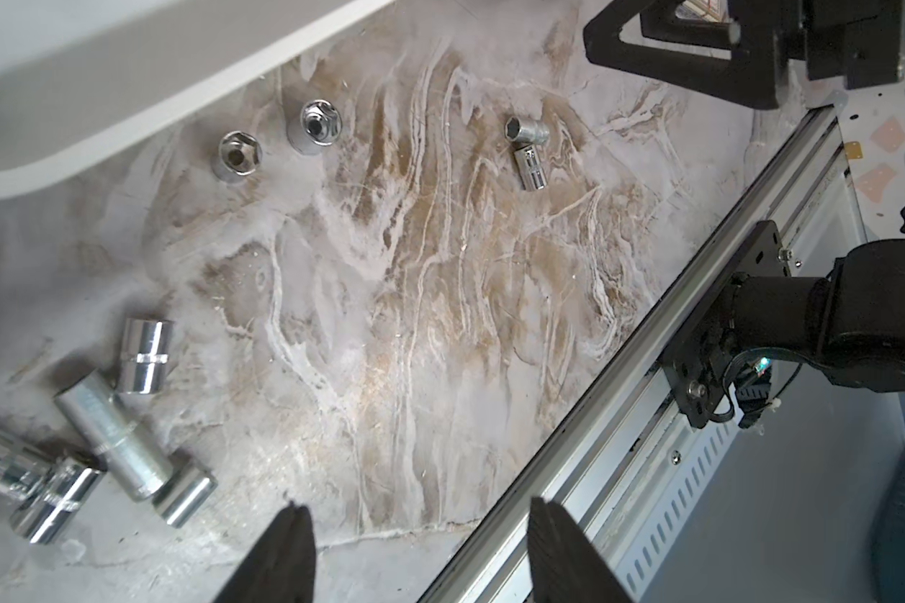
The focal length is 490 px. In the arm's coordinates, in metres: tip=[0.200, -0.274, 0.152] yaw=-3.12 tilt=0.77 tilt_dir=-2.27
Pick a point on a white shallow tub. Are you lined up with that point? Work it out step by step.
White shallow tub: at (103, 52)
Where the gripper would land if it went straight down: (250, 400)
Error right in the picture ≈ -0.059 m
Error up in the picture ≈ 0.129 m
Picture right, in the arm's axes = (cos(yaw), sin(yaw)) = (cos(-3.12), sin(-3.12)) = (-1.000, -0.022)
Picture up, in the arm's axes = (-sin(yaw), cos(yaw)) = (0.022, -1.000)
Move = error right · picture right + error up · picture up = -0.059 · (-1.000, -0.022) + 0.129 · (0.022, -1.000) = (0.062, -0.128) m
Goal = tip + move = (0.200, -0.274) + (0.062, -0.128) = (0.262, -0.402) m
Length of the move = √(0.062² + (-0.128)²) = 0.142 m
Lined up (within 0.02 m)? 0.142 ≥ 0.02, so no
